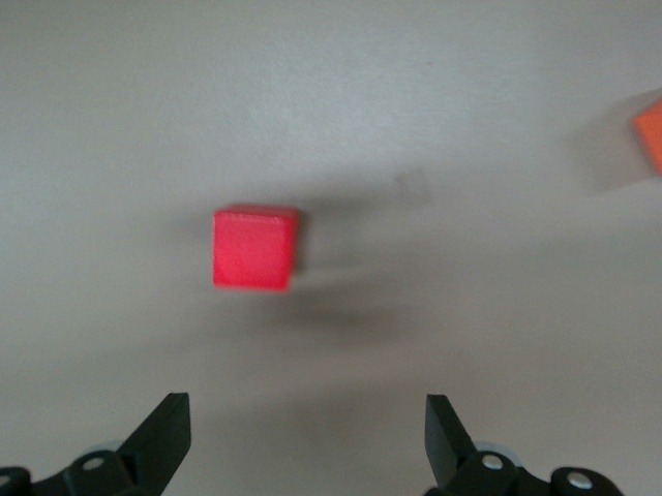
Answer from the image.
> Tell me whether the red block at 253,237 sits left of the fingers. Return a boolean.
True
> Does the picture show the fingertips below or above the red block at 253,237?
Below
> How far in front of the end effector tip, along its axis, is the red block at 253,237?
9.8 centimeters
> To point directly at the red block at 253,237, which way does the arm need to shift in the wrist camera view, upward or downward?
Up
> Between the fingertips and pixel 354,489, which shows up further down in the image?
Pixel 354,489
